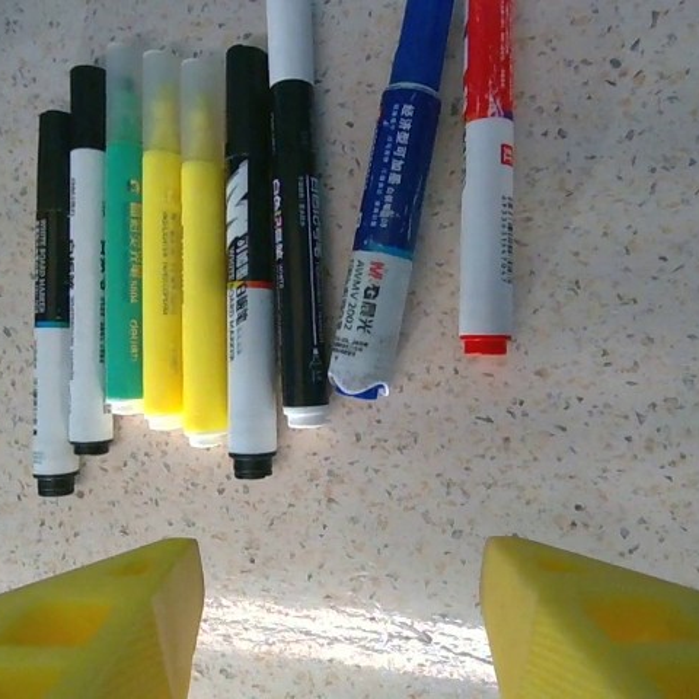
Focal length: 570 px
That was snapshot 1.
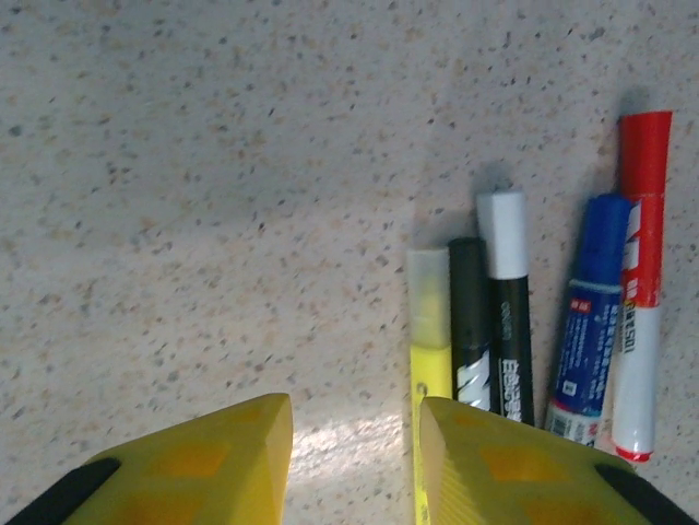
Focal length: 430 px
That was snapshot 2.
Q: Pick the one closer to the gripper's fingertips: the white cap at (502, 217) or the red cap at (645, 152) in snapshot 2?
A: The white cap
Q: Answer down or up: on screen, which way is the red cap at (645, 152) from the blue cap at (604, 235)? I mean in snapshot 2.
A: Up
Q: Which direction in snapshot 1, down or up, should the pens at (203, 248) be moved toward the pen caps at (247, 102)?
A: Up
